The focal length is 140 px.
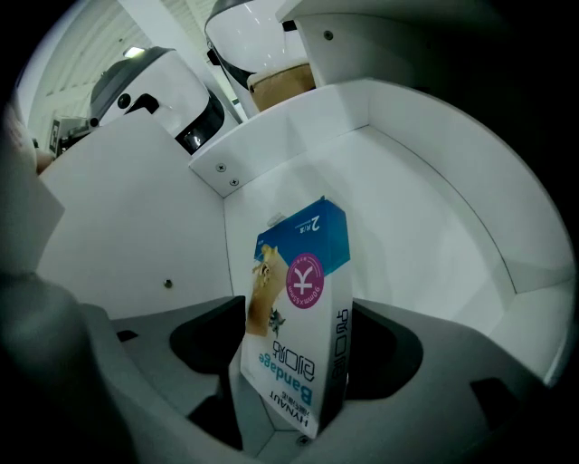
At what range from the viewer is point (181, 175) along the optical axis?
0.453ft

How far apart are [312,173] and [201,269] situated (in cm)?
17.2

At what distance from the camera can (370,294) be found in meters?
0.100

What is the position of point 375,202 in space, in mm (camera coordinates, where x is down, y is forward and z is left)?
(-29, 126, -91)

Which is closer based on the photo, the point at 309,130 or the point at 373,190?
the point at 373,190

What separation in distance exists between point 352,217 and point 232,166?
0.571ft

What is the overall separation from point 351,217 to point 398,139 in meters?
0.142

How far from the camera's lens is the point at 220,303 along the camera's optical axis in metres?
0.066

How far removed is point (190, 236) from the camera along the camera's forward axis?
4.87 inches

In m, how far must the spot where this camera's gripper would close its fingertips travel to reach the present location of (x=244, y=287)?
0.059

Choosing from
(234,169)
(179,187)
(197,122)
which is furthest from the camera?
(197,122)

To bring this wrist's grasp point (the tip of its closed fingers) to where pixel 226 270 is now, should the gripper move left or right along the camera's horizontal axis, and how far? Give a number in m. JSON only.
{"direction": "left", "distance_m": 0.070}

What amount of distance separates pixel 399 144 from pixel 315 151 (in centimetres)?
12.3

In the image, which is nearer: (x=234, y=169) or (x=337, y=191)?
(x=337, y=191)

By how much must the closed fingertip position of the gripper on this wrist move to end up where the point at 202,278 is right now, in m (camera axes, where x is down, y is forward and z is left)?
(-0.006, 0.010, 0.077)

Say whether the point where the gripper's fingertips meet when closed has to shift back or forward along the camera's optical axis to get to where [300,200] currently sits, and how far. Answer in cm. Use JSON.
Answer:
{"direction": "forward", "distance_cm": 5.4}

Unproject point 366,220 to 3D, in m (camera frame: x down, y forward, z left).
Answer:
(-0.010, 0.124, -0.078)

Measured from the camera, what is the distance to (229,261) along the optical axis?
0.167 metres

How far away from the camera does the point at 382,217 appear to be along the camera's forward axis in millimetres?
119

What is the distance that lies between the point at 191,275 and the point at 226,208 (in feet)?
0.418

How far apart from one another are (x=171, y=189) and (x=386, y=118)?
0.286 meters

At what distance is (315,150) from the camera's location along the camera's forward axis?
184mm

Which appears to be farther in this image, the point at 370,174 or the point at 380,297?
the point at 370,174

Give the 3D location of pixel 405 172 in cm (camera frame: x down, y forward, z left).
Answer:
(-6.8, 12.3, -13.7)

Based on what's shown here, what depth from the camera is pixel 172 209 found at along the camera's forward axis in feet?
0.366

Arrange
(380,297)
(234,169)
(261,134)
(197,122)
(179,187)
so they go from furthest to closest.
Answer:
(197,122)
(234,169)
(261,134)
(179,187)
(380,297)

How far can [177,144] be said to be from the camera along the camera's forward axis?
14.3cm
